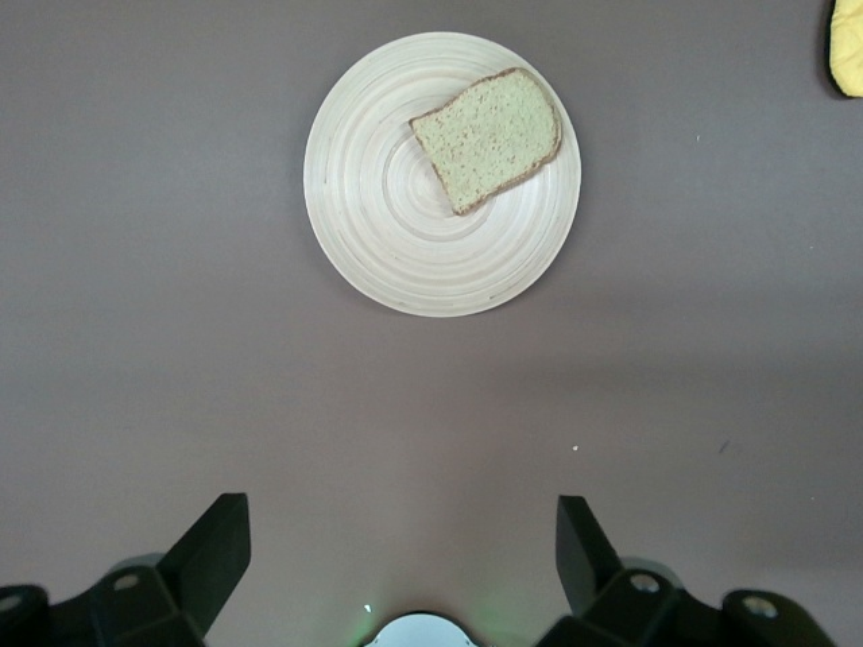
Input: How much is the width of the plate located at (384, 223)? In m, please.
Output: About 0.303 m
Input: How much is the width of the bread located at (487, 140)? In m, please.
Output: About 0.140 m
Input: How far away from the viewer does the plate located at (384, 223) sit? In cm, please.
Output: About 60.7 cm
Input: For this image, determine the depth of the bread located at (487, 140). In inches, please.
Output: About 22.1 in
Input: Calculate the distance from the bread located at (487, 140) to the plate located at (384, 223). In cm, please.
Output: About 14.7 cm
